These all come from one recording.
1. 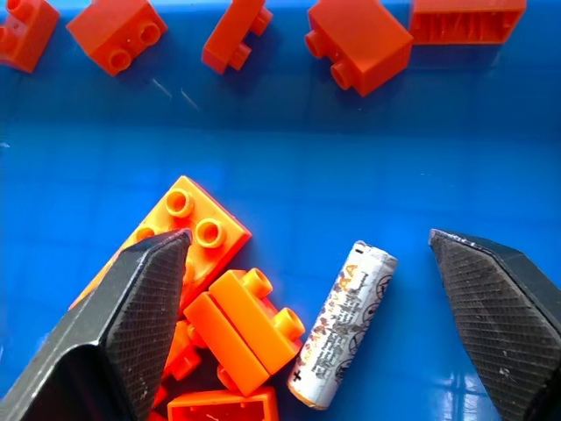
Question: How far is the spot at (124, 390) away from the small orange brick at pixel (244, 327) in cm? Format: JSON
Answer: {"answer_cm": 4}

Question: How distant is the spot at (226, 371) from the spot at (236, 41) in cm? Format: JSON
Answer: {"answer_cm": 11}

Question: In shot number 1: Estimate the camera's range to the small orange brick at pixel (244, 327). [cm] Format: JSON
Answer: {"answer_cm": 10}

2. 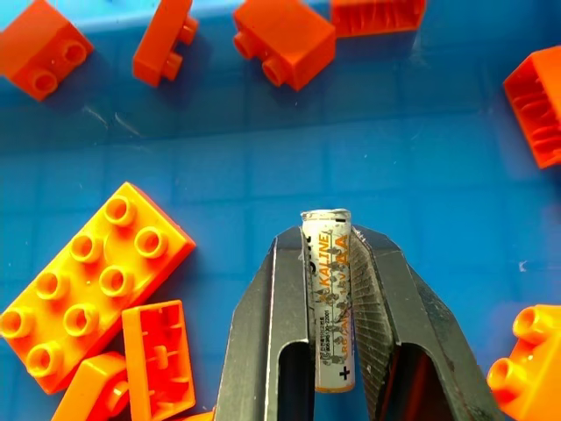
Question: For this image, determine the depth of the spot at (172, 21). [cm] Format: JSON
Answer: {"answer_cm": 13}

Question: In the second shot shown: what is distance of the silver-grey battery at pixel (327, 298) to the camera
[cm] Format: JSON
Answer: {"answer_cm": 10}

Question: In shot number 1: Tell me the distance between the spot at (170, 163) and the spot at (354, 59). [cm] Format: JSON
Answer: {"answer_cm": 8}

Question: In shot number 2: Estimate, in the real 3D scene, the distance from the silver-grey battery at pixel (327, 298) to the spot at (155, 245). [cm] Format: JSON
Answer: {"answer_cm": 6}

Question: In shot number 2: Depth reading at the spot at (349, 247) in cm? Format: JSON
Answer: {"answer_cm": 10}

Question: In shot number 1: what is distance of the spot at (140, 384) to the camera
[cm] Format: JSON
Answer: {"answer_cm": 7}

